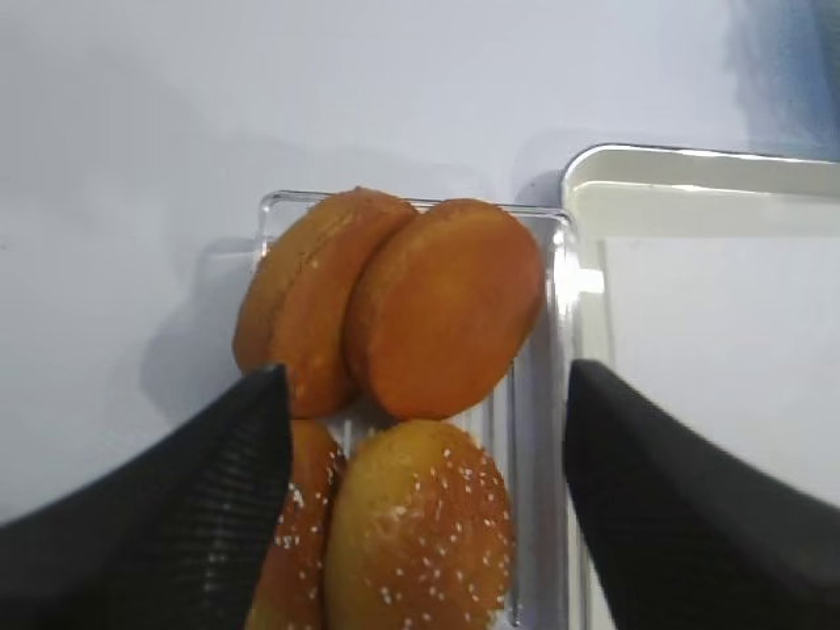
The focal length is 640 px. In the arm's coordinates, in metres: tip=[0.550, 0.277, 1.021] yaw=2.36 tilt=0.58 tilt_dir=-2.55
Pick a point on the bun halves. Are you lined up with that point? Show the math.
Bun halves: pixel (445, 306)
Spot straight below the gripper: (373, 421)
Offset right in the picture ≈ 0.025 m
Offset up in the picture ≈ 0.044 m
Picture right, in the arm's axes = (cos(yaw), sin(yaw)) = (cos(2.36), sin(2.36)) = (-0.710, 0.704)
Picture up, in the arm's axes = (-sin(yaw), cos(yaw)) = (-0.704, -0.710)
Move = offset right × picture right + offset up × picture up = 0.025 × (-0.710, 0.704) + 0.044 × (-0.704, -0.710) = (-0.049, -0.014) m
Goal = tip + move = (0.550, 0.277) + (-0.049, -0.014) = (0.501, 0.263) m
Length of the move = √((-0.049)² + (-0.014)²) = 0.051 m
Lined up (within 0.02 m)? 0.051 ≥ 0.02, so no
